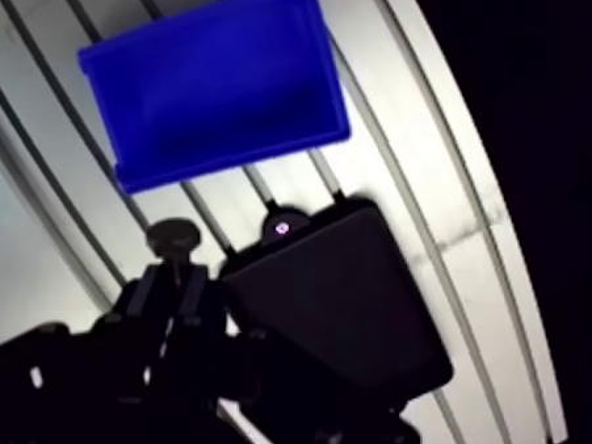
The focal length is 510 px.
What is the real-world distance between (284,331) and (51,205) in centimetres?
23.1

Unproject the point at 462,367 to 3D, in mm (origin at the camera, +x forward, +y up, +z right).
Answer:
(463, -142, 166)

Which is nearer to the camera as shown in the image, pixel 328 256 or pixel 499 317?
pixel 328 256

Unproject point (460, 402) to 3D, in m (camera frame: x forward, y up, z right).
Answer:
(0.479, -0.186, 0.172)

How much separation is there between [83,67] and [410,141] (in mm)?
248

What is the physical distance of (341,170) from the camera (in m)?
0.390

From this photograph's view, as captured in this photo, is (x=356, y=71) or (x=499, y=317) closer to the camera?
(x=356, y=71)

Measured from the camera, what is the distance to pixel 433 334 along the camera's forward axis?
436 mm

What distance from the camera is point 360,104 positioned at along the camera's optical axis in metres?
0.378

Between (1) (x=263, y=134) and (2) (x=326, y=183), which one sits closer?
(1) (x=263, y=134)

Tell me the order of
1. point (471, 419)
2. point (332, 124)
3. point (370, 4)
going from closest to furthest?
point (332, 124) < point (370, 4) < point (471, 419)

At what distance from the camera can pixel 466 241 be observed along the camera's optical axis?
0.414 m

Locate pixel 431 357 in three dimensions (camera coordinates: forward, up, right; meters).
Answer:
(0.451, -0.127, 0.128)

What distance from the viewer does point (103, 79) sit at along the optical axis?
0.330 m

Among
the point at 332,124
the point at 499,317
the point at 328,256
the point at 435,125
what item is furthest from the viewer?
the point at 499,317

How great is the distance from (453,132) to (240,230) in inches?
7.42

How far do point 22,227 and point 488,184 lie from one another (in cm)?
39.8

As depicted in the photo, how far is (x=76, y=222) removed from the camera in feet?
1.325

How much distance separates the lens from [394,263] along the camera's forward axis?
41.3 cm

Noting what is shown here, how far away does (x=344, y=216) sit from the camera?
38.7cm

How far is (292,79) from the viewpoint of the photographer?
361 mm

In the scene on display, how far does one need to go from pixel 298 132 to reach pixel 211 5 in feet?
0.330

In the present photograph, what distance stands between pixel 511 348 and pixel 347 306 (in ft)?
0.594
